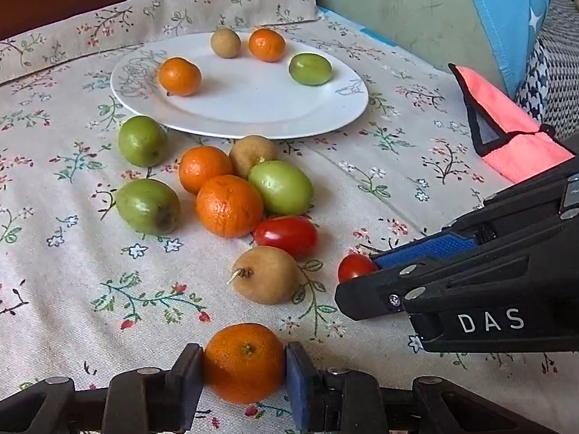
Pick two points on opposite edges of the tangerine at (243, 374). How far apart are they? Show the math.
Physical size ≈ 2.9 cm
Endpoints: (243, 323), (243, 405)
Size in the image = 405 - 323 = 82 px
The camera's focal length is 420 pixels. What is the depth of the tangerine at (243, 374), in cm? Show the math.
Depth = focal length * physical size / size in the image = 420 * 2.9 / 82 = 14.9 cm
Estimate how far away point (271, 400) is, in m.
0.16
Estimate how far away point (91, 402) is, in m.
0.09
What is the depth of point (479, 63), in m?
0.38
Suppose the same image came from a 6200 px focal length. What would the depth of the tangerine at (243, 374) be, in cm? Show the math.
Depth = focal length * physical size / size in the image = 6200 * 2.9 / 82 = 219.3 cm
